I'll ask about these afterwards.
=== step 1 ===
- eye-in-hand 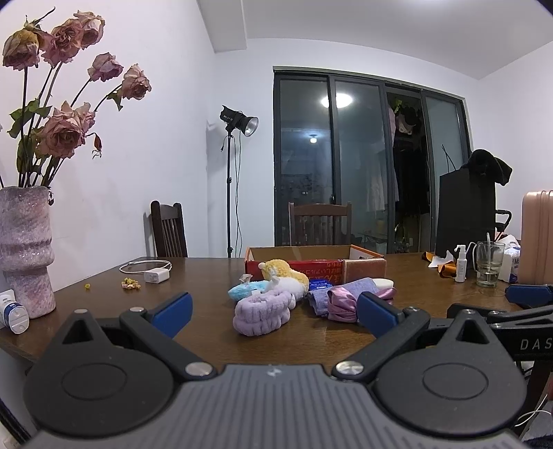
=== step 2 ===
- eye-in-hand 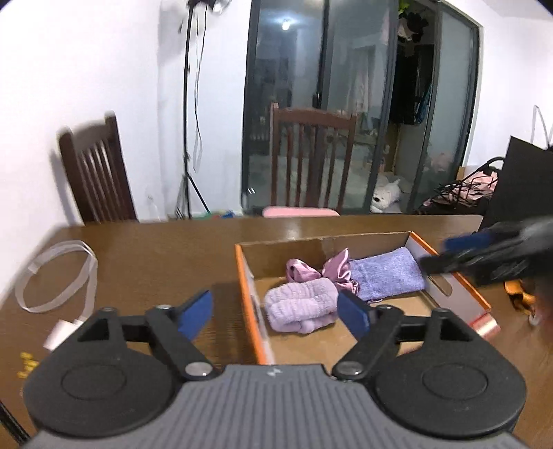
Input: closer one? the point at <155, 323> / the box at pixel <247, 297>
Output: The point at <155, 323>.
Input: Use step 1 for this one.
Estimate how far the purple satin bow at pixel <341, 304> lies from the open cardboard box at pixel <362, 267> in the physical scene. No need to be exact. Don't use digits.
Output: Nineteen centimetres.
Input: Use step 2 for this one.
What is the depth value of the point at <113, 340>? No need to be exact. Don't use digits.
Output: Seven centimetres.
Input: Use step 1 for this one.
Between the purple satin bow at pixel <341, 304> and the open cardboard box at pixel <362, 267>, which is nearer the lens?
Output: The purple satin bow.
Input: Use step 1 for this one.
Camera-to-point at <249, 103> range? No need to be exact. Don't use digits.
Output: Two hundred twenty centimetres.
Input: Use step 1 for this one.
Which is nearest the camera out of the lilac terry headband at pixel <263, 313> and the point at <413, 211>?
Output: The lilac terry headband at pixel <263, 313>.
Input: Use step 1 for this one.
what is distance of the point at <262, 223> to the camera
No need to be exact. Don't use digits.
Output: Two hundred twenty-seven centimetres.
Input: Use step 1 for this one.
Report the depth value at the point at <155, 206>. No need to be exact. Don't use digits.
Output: One hundred one centimetres.
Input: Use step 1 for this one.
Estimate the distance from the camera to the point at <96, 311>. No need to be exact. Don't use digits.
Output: Thirty-nine centimetres.
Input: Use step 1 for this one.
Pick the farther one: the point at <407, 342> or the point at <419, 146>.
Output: The point at <419, 146>.
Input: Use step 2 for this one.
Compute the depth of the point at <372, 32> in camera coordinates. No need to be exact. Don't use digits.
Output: One hundred fifty-two centimetres.
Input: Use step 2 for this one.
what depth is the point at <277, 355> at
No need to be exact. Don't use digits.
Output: Twenty-nine centimetres.
